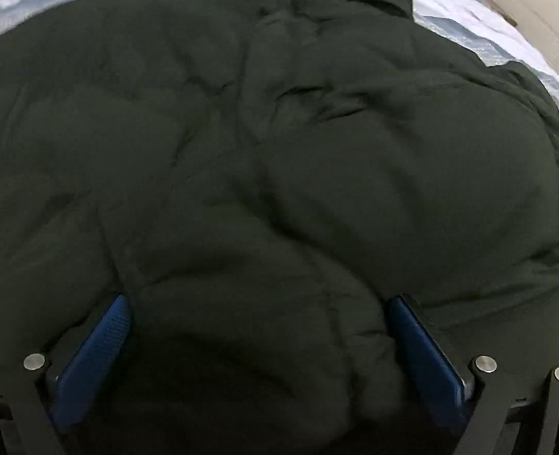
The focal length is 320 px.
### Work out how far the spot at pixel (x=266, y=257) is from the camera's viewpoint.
roughly 9.7 centimeters

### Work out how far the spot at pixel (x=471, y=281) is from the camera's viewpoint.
roughly 10.0 centimeters

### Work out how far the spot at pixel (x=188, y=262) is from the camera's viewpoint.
roughly 9.8 centimeters

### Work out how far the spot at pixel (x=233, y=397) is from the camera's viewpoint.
roughly 8.2 centimeters

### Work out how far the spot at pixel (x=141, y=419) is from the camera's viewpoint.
roughly 7.6 centimeters

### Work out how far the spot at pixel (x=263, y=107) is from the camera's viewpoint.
roughly 17.9 centimeters

